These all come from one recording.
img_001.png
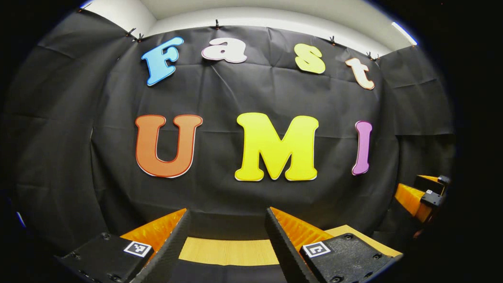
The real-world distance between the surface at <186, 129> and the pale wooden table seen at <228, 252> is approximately 24.2 inches.
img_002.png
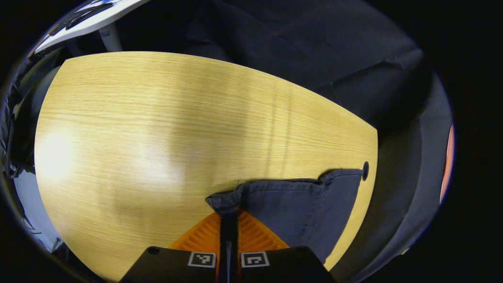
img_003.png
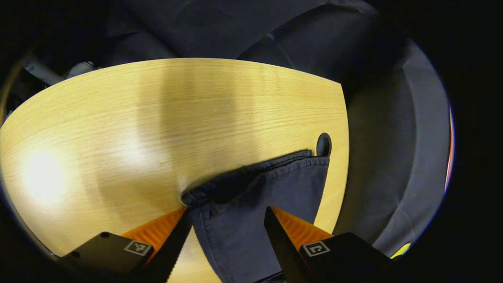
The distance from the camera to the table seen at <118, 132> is 3.9 inches.
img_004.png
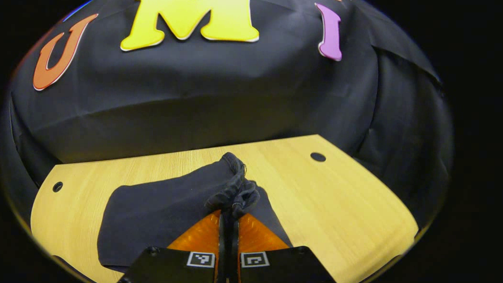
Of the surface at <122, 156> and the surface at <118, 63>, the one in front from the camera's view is the surface at <118, 63>.
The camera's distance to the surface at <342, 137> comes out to 25.4 inches.
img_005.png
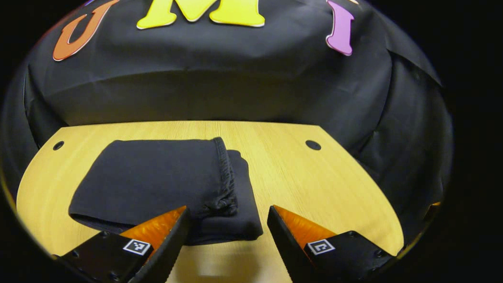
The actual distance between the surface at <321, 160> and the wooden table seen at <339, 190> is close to 4.5 inches.
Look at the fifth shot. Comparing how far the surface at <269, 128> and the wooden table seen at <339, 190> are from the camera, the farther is the surface at <269, 128>.
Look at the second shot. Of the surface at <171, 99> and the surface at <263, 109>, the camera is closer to the surface at <171, 99>.
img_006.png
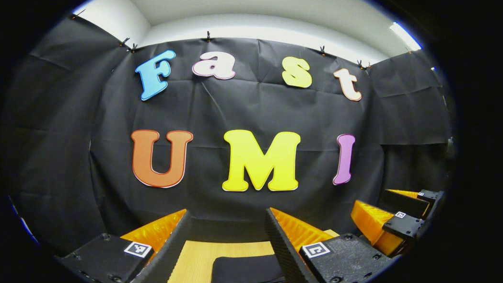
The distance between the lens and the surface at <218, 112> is 16.6 inches.
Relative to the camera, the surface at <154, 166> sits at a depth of 15.0 inches.
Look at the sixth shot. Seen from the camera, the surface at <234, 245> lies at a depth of 17.0 inches.
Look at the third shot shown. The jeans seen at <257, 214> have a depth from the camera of 6.9 inches.
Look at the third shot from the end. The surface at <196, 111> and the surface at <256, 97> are 6.5 inches apart.
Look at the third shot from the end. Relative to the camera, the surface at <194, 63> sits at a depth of 11.4 inches.
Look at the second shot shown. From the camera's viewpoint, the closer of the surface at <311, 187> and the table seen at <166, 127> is the table seen at <166, 127>.
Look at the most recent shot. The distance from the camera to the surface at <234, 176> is 16.9 inches.
